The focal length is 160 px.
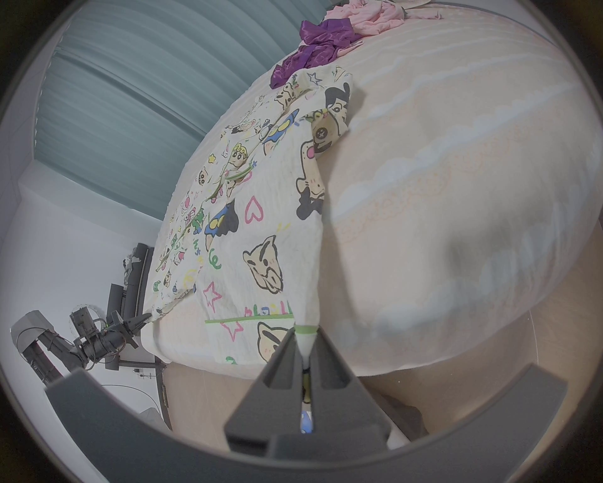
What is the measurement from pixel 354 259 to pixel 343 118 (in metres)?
0.13

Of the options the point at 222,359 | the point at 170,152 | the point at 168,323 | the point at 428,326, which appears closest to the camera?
the point at 428,326

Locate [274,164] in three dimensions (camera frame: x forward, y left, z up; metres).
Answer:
(0.118, 0.021, 0.061)

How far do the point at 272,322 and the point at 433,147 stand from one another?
15.6cm

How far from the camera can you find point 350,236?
0.09m

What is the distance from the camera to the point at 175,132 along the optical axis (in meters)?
1.15

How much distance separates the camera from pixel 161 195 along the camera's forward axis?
169.0cm

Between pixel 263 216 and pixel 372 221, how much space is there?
0.253 ft

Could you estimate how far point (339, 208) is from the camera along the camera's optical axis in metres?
0.10

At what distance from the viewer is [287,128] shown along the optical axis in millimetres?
133

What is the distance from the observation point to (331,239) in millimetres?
100

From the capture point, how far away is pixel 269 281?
105mm

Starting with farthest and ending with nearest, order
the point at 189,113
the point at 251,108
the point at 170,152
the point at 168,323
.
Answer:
the point at 170,152 → the point at 189,113 → the point at 251,108 → the point at 168,323

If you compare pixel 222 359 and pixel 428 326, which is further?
pixel 222 359

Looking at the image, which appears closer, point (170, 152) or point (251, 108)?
point (251, 108)

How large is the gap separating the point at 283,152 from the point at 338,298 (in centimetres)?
10.9

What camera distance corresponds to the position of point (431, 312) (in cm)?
6.2

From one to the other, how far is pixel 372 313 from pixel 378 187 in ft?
0.24

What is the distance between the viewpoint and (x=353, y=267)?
0.09 meters

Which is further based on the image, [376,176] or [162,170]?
[162,170]

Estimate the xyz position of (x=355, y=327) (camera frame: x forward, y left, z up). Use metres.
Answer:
(0.079, -0.030, -0.046)

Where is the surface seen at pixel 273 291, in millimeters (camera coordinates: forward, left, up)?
(103, 18, -31)

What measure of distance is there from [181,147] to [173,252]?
1.70 meters
